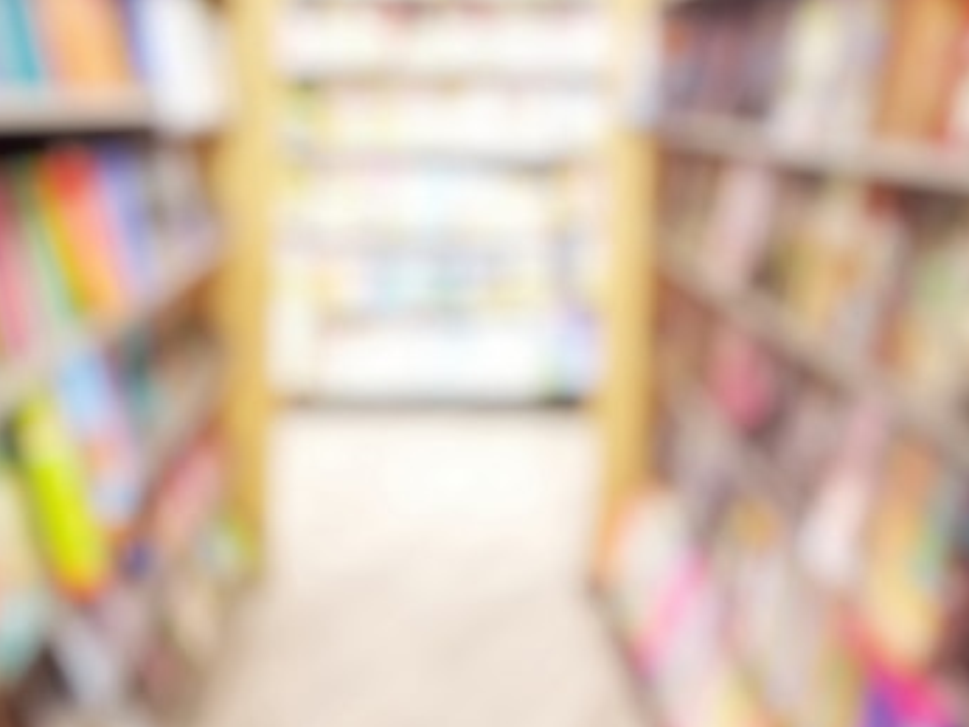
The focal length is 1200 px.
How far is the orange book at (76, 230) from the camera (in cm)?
198.0
